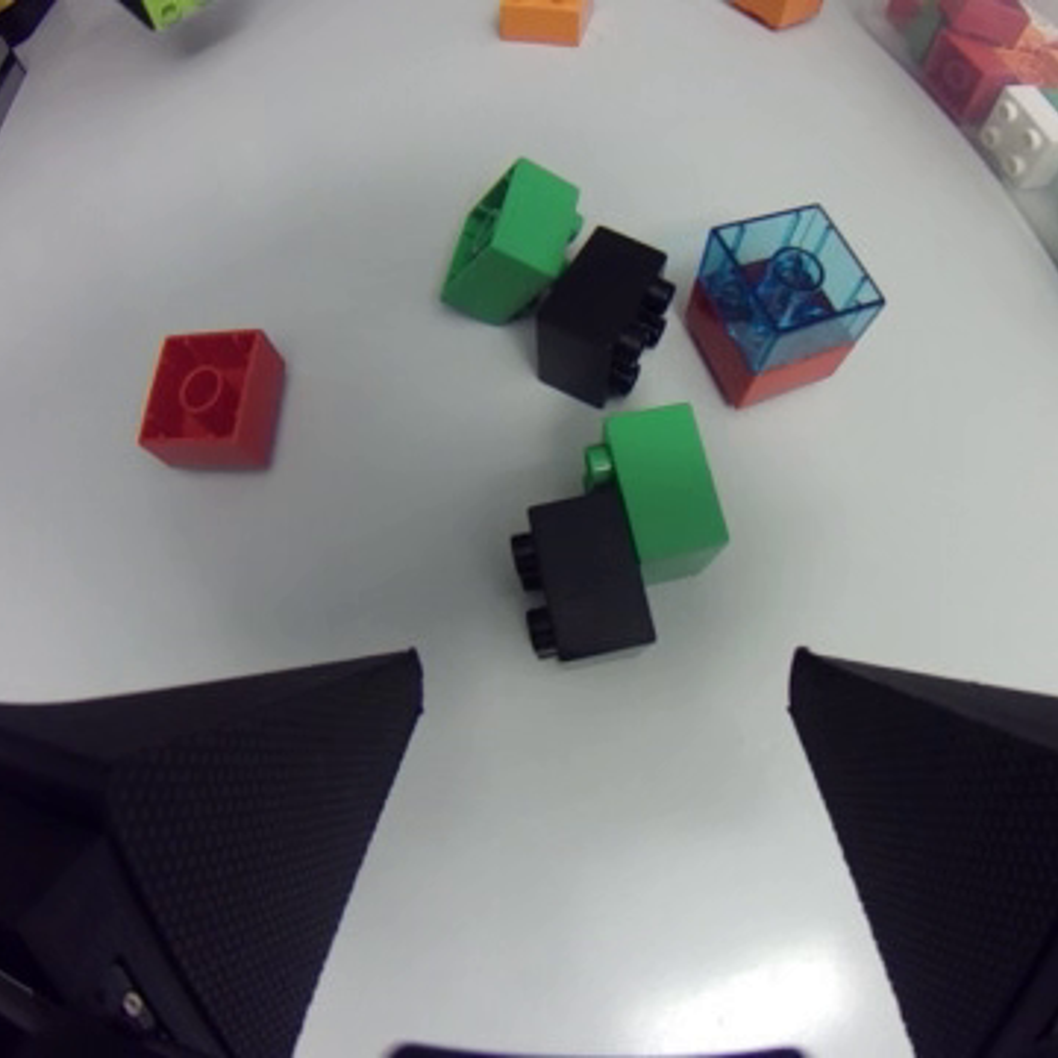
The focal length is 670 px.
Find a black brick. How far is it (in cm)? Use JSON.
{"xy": [601, 310], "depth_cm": 14.7}
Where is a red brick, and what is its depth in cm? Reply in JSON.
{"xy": [207, 398], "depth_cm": 15.2}
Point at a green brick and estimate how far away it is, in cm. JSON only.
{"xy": [515, 239], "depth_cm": 15.0}
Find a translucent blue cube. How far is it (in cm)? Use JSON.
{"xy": [789, 295], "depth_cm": 14.4}
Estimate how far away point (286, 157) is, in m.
0.196
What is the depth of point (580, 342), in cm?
14.7
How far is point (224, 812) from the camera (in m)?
0.056
